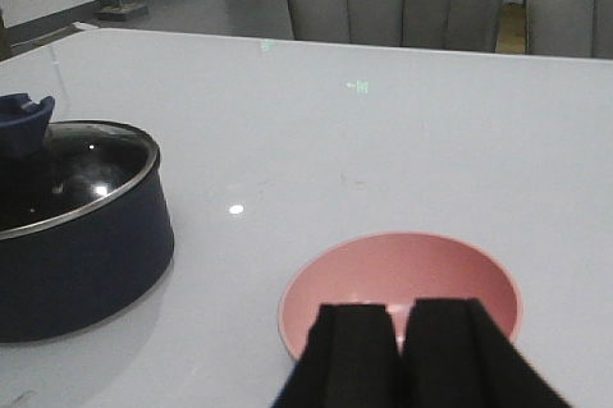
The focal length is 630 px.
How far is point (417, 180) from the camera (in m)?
0.58
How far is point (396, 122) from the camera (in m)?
0.70
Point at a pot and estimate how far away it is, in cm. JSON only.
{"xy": [74, 220], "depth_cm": 38.3}
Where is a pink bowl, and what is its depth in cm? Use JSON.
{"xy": [390, 269], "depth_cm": 41.2}
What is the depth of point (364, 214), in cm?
53.7
